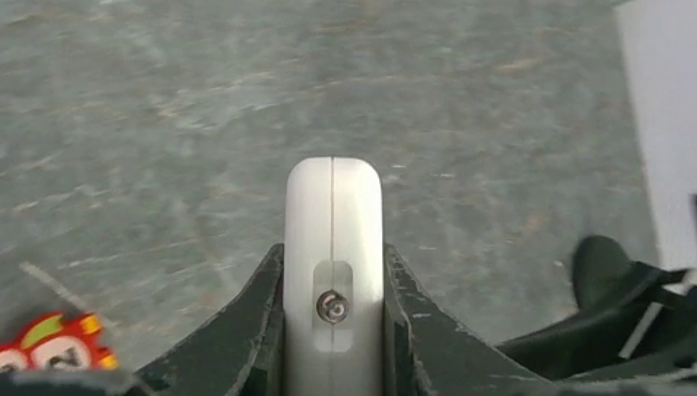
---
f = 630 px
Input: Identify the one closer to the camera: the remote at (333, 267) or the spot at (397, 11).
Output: The remote at (333, 267).
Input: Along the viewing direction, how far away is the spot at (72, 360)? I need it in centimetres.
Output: 35 cm.
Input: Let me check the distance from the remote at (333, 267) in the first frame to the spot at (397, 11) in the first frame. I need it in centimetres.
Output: 53 cm.
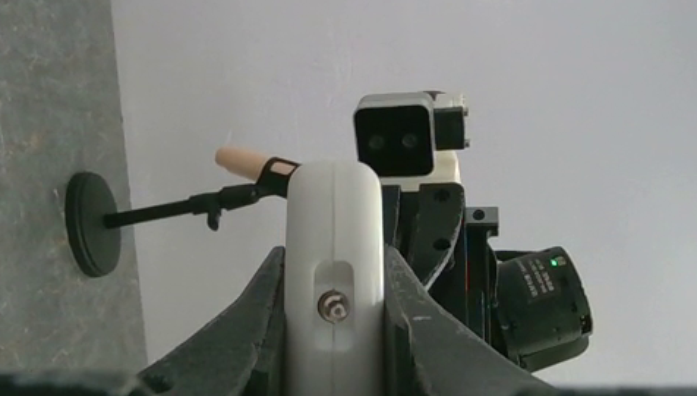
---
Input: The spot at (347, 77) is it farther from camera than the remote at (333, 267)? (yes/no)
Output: Yes.
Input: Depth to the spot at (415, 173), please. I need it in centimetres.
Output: 35 cm.
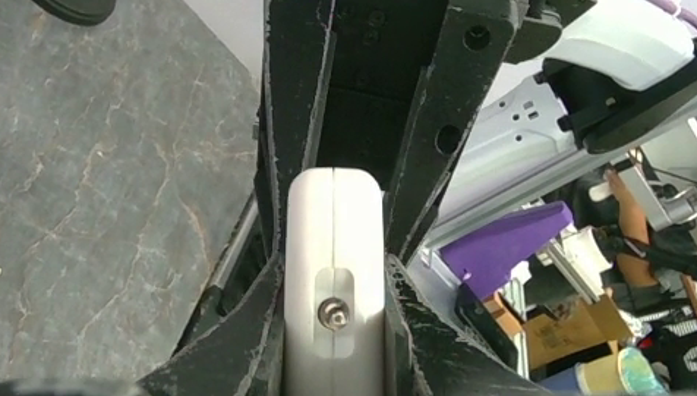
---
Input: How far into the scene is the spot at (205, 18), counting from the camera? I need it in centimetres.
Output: 83 cm.
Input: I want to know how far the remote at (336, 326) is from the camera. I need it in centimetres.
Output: 11 cm.
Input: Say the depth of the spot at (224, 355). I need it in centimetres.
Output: 9 cm.
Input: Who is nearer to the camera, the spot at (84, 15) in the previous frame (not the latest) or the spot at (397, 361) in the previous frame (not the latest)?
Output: The spot at (397, 361) in the previous frame (not the latest).
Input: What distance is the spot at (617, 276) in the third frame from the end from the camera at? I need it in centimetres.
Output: 72 cm.
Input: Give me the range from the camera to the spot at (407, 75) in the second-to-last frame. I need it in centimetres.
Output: 92 cm.
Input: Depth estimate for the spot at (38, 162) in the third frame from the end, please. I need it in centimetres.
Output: 37 cm.
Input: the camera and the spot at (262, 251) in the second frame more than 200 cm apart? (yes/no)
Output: No.
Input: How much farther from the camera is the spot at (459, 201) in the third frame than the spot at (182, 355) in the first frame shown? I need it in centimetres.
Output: 85 cm.
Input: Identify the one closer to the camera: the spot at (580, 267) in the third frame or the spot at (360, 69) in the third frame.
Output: The spot at (360, 69) in the third frame.
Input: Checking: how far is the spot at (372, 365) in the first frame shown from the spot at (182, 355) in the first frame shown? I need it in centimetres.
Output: 3 cm.
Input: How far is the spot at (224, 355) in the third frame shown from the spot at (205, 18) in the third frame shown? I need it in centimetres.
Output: 80 cm.
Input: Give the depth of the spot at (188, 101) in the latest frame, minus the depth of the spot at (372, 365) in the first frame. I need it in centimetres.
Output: 60 cm.
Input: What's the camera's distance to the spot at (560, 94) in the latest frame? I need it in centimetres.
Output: 54 cm.
